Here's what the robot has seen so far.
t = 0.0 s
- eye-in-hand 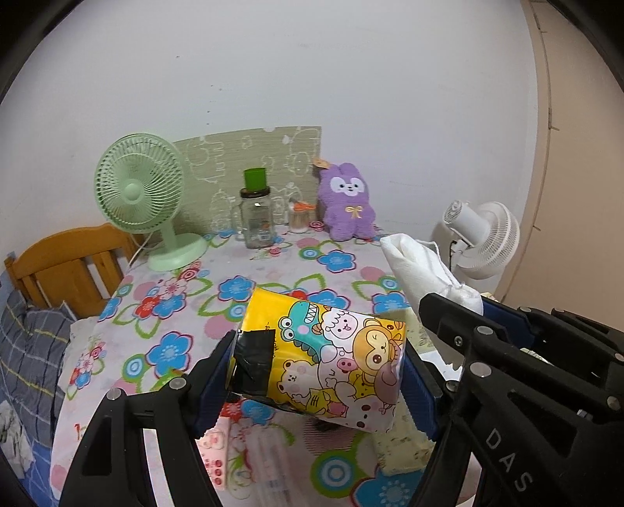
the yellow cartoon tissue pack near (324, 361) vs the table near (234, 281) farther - The table
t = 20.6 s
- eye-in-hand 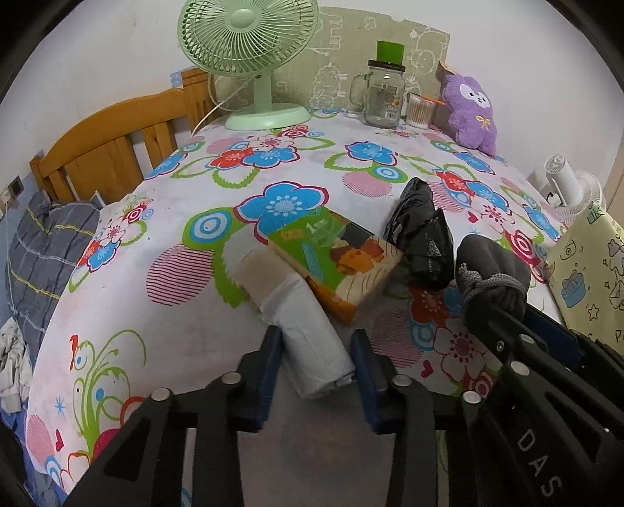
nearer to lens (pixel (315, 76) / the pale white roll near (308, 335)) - The pale white roll near (308, 335)
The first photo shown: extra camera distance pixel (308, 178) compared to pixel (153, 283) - 20 centimeters
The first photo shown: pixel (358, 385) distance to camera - 9 centimeters
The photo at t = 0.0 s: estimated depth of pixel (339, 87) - 51 centimeters
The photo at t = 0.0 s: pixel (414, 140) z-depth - 64 centimeters
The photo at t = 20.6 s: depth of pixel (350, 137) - 34 centimeters
